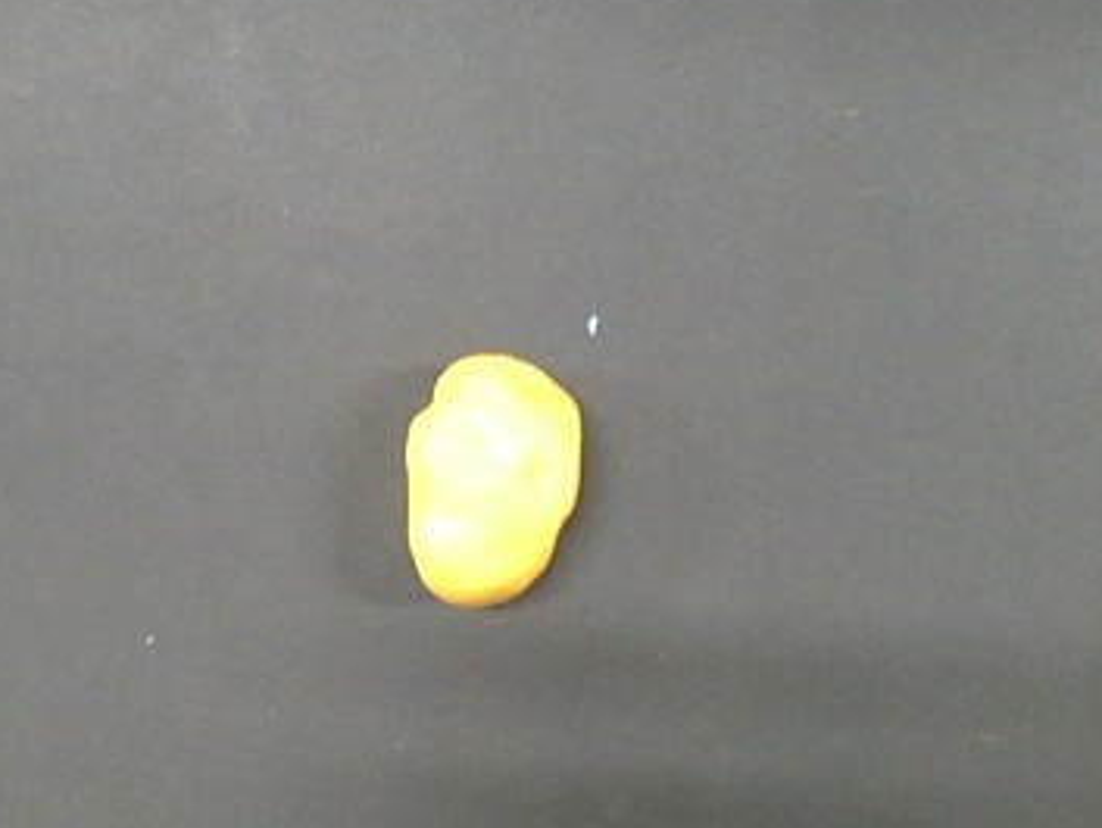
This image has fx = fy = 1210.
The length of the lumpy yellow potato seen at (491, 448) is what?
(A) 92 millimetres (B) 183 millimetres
A
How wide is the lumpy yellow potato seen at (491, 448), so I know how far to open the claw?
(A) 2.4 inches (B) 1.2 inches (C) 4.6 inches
A
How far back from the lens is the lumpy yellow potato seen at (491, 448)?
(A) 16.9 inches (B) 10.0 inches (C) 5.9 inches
A
